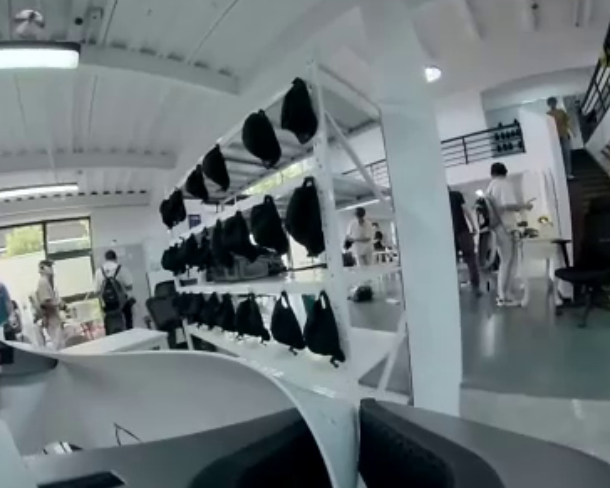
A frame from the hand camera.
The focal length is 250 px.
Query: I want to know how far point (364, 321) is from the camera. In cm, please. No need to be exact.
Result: 277 centimeters
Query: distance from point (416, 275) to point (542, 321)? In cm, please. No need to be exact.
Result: 167 centimeters
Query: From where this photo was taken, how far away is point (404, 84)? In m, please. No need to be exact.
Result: 1.14 meters
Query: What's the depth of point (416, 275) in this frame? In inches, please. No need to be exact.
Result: 44 inches
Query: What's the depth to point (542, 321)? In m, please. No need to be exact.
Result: 1.56 meters
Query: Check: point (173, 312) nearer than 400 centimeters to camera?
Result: Yep
